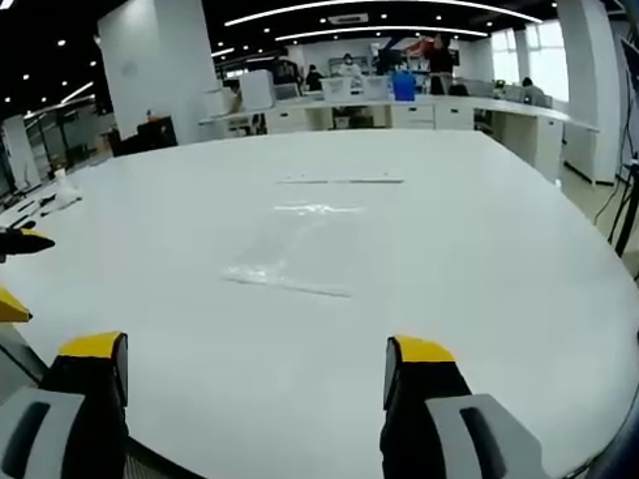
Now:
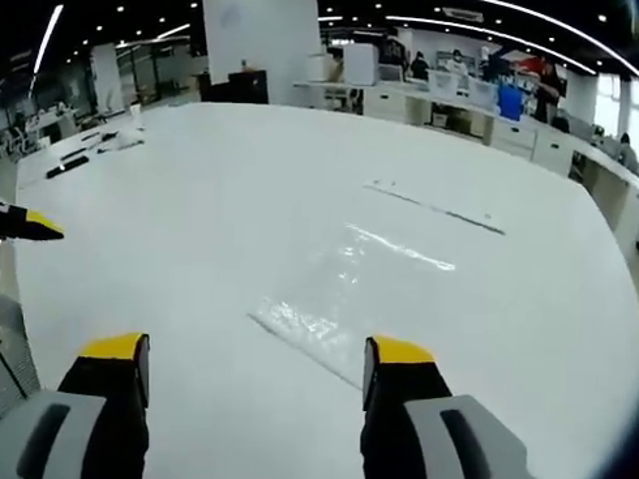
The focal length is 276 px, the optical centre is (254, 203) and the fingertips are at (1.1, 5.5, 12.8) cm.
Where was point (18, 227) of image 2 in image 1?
[17, 244]
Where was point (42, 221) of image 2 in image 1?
[36, 233]
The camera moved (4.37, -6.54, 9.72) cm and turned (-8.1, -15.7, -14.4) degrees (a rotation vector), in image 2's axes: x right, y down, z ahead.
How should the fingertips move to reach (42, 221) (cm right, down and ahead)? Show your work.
In image 1: (36, 233)
Lens distortion: large, but it has little effect on this depth
Corrected for the turn = (36, 233) rotated by (8.1, 15.7, 14.4) degrees = (142, 154)
Parallax in x = 142 - 42 = 100 px
Pixels from centre = 142 - 254 = -112 px
Depth = (focal length * move right - pixels from centre * move ahead) / parallax = (276 * 4.37 - (-112) * 9.72) / 100 = (1206.12 - (-1088.64)) / 100 = 2294.76 / 100 = 22.9 cm
Right of the camera: about -22.5 cm
Down from the camera: about 1.9 cm
Offset = (right, down, depth) - fingertips = (-22.5, 1.9, 22.9) - (1.1, 5.5, 12.8) = (-23.6, -3.6, 10.1) cm
Would the fingertips close on that exact spot? no
